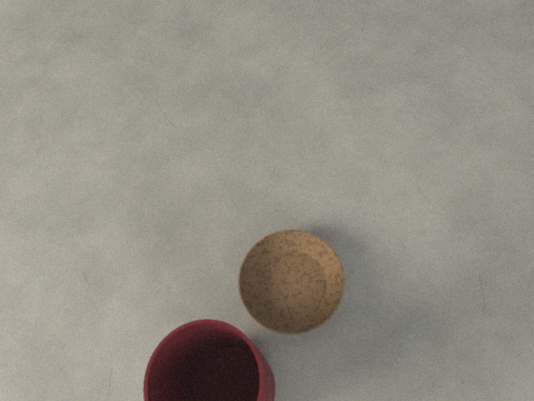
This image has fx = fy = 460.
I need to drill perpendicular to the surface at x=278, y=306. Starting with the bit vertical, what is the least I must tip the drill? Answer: roughly 0 deg
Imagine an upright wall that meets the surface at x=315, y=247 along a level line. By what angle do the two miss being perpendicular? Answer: roughly 46 deg
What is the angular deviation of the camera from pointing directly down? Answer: roughly 25 deg
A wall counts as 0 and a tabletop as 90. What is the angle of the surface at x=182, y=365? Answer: roughly 2 deg
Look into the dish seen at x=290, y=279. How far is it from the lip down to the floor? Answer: roughly 1.3cm
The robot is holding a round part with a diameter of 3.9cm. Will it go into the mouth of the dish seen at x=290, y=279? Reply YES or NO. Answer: YES
